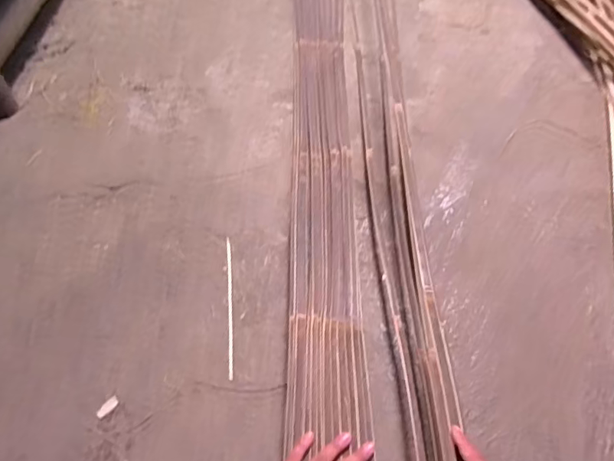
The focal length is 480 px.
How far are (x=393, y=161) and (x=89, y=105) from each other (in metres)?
0.71

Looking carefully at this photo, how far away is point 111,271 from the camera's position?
33.31 inches

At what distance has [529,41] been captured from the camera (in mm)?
1146

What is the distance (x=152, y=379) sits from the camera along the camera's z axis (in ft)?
2.42

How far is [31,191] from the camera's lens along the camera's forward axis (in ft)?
3.14

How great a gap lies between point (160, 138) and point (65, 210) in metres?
0.24

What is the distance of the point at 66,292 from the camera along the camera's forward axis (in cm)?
82.0

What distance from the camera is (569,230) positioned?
86.2 centimetres

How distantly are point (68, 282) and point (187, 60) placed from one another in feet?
2.12

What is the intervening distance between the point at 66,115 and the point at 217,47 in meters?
0.40

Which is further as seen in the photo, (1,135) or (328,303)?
(1,135)

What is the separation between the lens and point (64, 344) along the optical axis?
2.506ft

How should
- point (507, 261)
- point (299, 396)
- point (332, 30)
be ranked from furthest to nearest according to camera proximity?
point (332, 30) > point (507, 261) > point (299, 396)

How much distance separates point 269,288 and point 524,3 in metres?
1.00

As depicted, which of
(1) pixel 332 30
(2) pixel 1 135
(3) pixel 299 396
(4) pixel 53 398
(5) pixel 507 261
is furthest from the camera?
(1) pixel 332 30

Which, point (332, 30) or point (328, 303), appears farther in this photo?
point (332, 30)

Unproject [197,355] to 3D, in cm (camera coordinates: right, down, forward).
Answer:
(-17.3, 19.8, 75.6)

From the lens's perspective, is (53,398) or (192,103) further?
(192,103)

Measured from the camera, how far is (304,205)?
874 millimetres

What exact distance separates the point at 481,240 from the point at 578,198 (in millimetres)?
206

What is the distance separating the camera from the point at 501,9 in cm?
122.6

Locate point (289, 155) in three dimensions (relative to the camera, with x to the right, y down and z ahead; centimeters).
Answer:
(-3.7, -15.5, 98.0)

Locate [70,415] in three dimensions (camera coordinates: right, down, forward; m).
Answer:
(-0.346, 0.271, 0.699)
